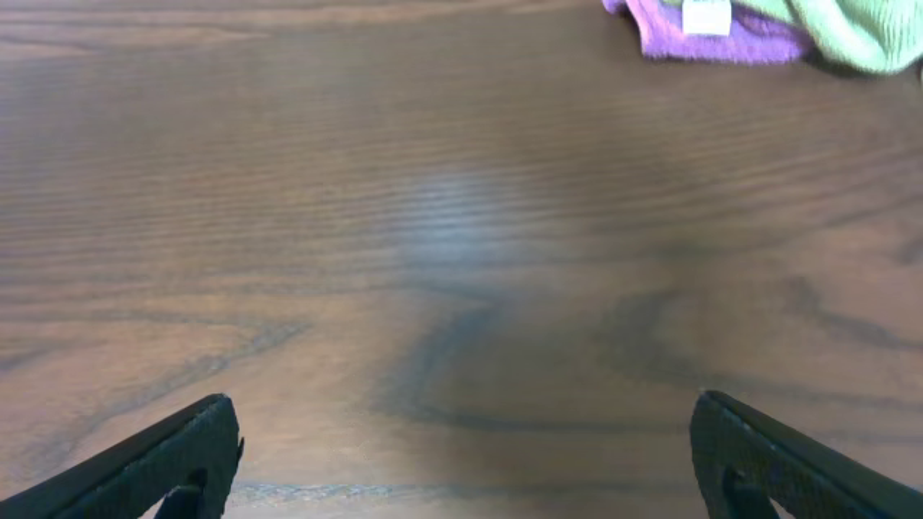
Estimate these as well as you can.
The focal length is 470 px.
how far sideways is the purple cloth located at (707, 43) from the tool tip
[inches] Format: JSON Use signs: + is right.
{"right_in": 5.1}
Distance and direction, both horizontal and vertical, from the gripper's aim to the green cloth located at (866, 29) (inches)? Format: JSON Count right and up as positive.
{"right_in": 7.3, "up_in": 3.1}
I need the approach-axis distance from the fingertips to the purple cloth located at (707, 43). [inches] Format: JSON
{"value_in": 7.7}
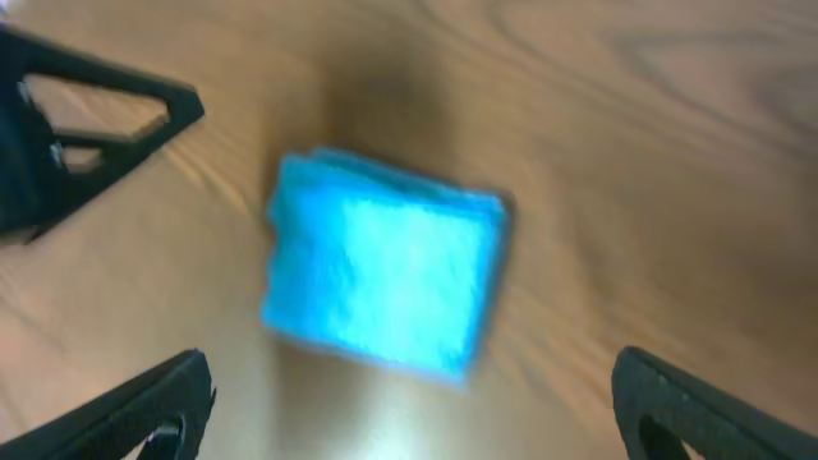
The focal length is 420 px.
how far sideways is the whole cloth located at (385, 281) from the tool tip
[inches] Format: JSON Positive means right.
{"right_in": -0.5}
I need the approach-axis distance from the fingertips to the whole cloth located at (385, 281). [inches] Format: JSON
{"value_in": 6.0}
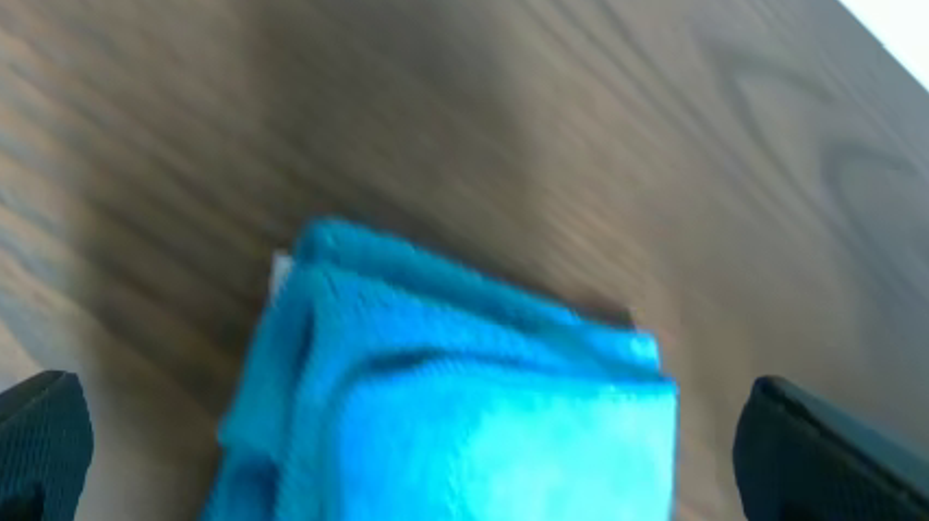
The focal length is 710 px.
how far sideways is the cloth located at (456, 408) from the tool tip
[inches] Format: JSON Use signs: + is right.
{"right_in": 0.6}
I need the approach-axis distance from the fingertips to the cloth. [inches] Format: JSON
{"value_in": 2.8}
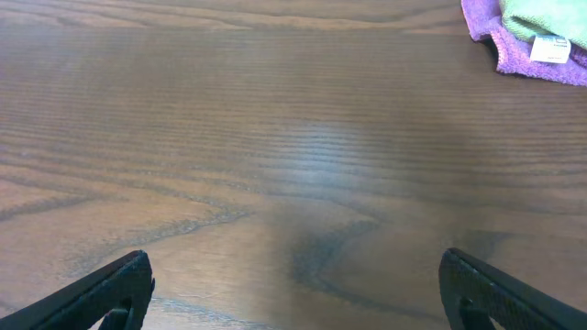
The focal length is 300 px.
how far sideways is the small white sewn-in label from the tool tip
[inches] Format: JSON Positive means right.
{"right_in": 7.4}
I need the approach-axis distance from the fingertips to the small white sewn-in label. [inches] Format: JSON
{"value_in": 6.2}
